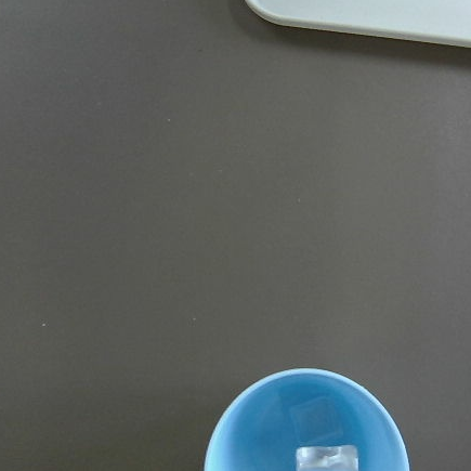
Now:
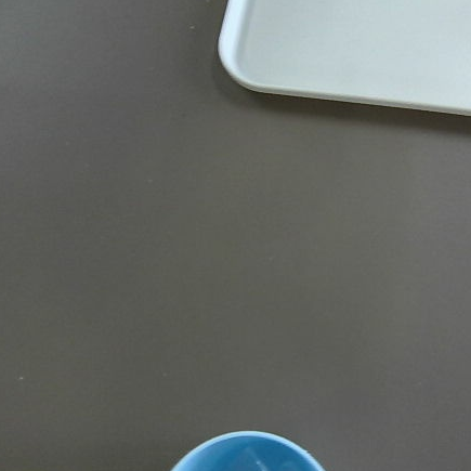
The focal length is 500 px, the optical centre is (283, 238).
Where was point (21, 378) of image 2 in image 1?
[42, 326]
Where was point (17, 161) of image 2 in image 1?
[23, 100]
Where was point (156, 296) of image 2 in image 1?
[180, 240]
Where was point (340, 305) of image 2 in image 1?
[371, 248]
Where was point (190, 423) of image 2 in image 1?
[221, 368]
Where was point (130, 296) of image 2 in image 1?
[153, 241]
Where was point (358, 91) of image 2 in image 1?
[386, 25]
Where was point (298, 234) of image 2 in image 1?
[326, 176]
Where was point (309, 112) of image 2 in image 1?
[334, 47]
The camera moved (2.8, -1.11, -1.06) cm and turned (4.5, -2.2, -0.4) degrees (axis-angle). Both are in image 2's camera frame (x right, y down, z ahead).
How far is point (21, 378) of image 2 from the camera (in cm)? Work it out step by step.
In image 1: (42, 326)
Lens distortion: small
Corrected for the turn = (42, 326) rotated by (-4.5, 2.2, 0.4) degrees = (61, 364)
Parallax in x = 61 - 21 = 40 px
Pixels from centre = 61 - 283 = -222 px
Depth = (focal length * move right - pixels from centre * move ahead) / parallax = (500 * 2.8 - (-222) * (-1.06)) / 40 = (1400 - 235.32) / 40 = 1164.68 / 40 = 29.1 cm
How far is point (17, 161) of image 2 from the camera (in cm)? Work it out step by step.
In image 1: (23, 100)
Lens distortion: small
Corrected for the turn = (23, 100) rotated by (-4.5, 2.2, 0.4) degrees = (52, 142)
Parallax in x = 52 - 17 = 35 px
Pixels from centre = 52 - 283 = -231 px
Depth = (focal length * move right - pixels from centre * move ahead) / parallax = (500 * 2.8 - (-231) * (-1.06)) / 35 = (1400 - 244.86) / 35 = 1155.14 / 35 = 33.0 cm
